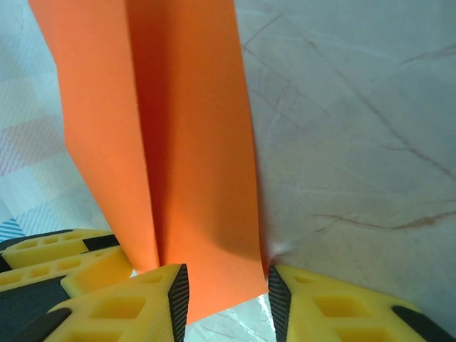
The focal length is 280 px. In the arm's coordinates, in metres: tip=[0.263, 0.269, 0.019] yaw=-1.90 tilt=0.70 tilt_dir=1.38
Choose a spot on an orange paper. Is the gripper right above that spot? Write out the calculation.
Orange paper: pixel (159, 135)
Where the gripper would land: (243, 262)
Offset right in the image ≈ -0.036 m
Offset up in the image ≈ 0.040 m
Image right, in the arm's axes = (cos(yaw), sin(yaw)) = (cos(-1.90), sin(-1.90)) = (-0.323, -0.946)
Image up, in the arm's axes = (-sin(yaw), cos(yaw)) = (0.946, -0.323)
Move = offset right × image right + offset up × image up = -0.036 × (-0.323, -0.946) + 0.040 × (0.946, -0.323) = (0.049, 0.021) m
Target = tip + move = (0.263, 0.269) + (0.049, 0.021) = (0.312, 0.290) m
Distance to move = √(0.049² + 0.021²) = 0.053 m
Lined up (within 0.02 m)? 0.053 ≥ 0.02, so no
